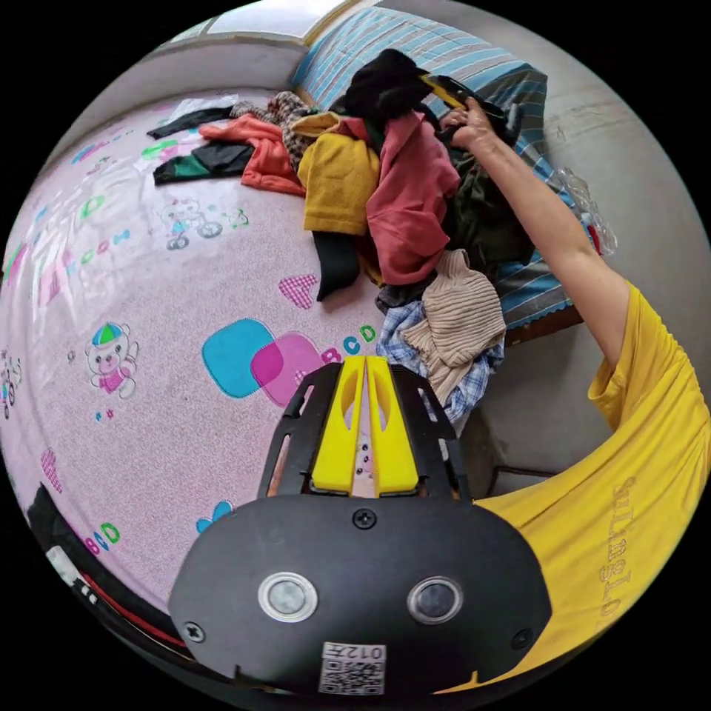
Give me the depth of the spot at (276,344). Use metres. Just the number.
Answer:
0.392
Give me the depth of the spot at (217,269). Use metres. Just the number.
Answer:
0.351
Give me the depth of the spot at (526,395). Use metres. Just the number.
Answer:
1.651
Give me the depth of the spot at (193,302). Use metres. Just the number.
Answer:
0.316
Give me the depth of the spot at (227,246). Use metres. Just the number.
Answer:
0.368
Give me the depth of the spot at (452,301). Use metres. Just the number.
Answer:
0.490
